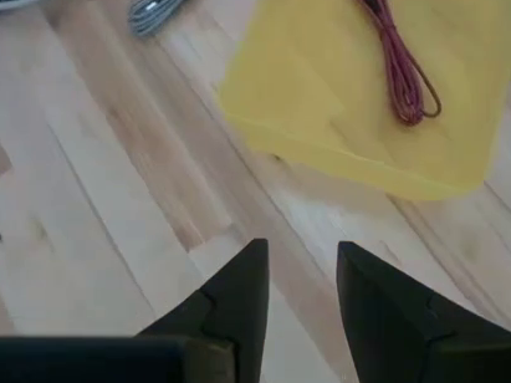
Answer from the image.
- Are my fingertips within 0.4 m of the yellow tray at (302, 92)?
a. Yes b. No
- a
